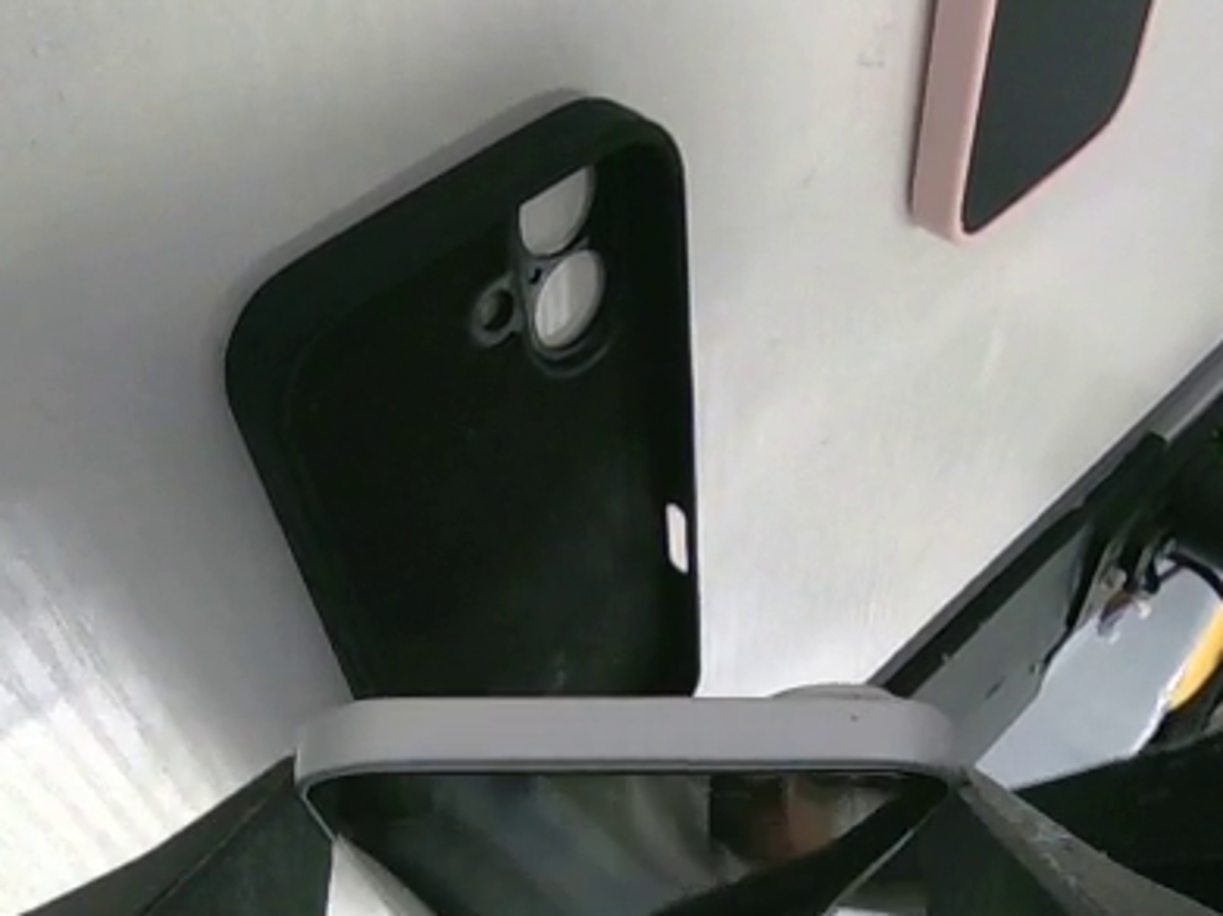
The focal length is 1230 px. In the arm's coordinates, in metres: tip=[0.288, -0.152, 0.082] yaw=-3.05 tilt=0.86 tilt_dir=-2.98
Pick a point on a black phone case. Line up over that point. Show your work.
Black phone case: at (467, 483)
Where the gripper would land: (631, 785)
Offset right in the picture ≈ 0.030 m (measured in the arm's xy plane; from this camera angle, the point appears left of the landing spot)
Offset up in the picture ≈ -0.007 m (measured in the arm's xy plane; from this camera angle, the point appears above the landing spot)
Picture right, in the arm's axes = (cos(yaw), sin(yaw)) = (cos(-3.05), sin(-3.05)) = (-0.996, -0.091)
Picture up, in the arm's axes = (-sin(yaw), cos(yaw)) = (0.091, -0.996)
Move = offset right * picture right + offset up * picture up = 0.030 * (-0.996, -0.091) + (-0.007) * (0.091, -0.996) = (-0.031, 0.004) m
New position = tip + move = (0.288, -0.152) + (-0.031, 0.004) = (0.257, -0.148) m
Distance to move = sqrt((-0.031)^2 + 0.004^2) = 0.031 m
Lined up before the move (within 0.02 m)? 0.031 >= 0.02, so no
